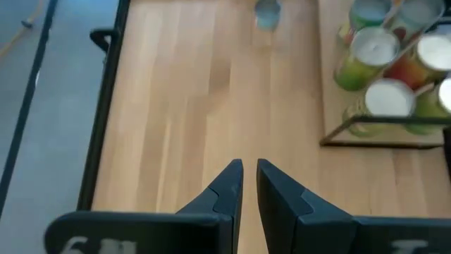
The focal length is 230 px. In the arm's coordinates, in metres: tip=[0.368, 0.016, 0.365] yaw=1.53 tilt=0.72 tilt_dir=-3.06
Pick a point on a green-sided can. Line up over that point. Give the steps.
Green-sided can: at (434, 99)
Going straight down, the gripper lands at: (253, 205)
Offset right in the picture ≈ 0.269 m
Offset up in the picture ≈ 0.138 m
Picture right, in the arm's axes = (cos(yaw), sin(yaw)) = (cos(1.53), sin(1.53)) = (0.041, 0.999)
Picture up, in the arm's axes = (-sin(yaw), cos(yaw)) = (-0.999, 0.041)
Move = offset right · picture right + offset up · picture up = 0.269 · (0.041, 0.999) + 0.138 · (-0.999, 0.041) = (-0.127, 0.274) m
Target = tip + move = (0.368, 0.016) + (-0.127, 0.274) = (0.241, 0.290) m
Distance to move = √((-0.127)² + 0.274²) = 0.302 m
Lined up to begin with (within 0.02 m)? 0.302 ≥ 0.02, so no
